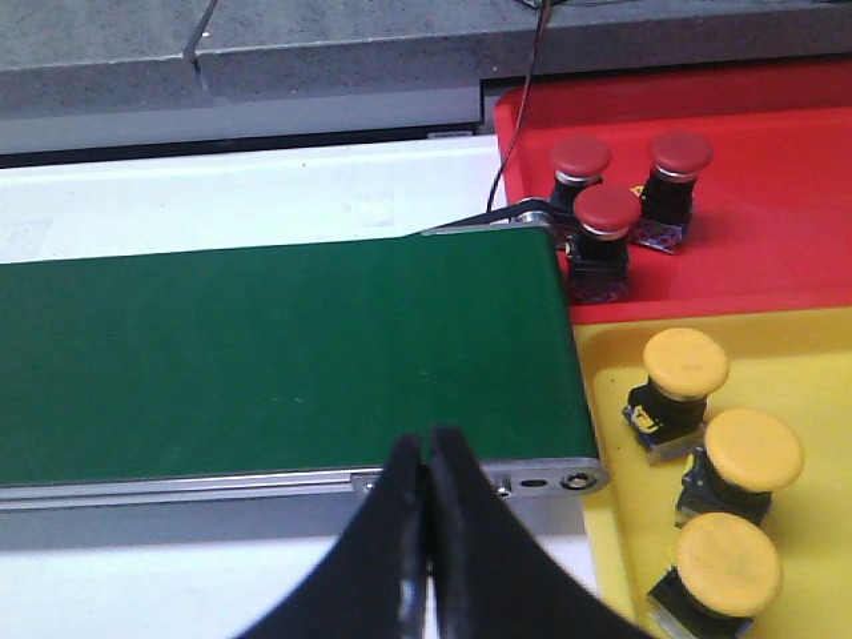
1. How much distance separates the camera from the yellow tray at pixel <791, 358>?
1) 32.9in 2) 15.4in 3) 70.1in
2)
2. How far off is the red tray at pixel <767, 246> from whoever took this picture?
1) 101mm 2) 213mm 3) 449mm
3)
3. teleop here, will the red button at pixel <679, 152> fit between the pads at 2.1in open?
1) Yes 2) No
1)
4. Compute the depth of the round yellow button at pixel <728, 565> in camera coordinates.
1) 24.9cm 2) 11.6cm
1)
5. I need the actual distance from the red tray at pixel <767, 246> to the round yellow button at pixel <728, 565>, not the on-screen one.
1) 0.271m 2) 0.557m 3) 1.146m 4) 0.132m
1)
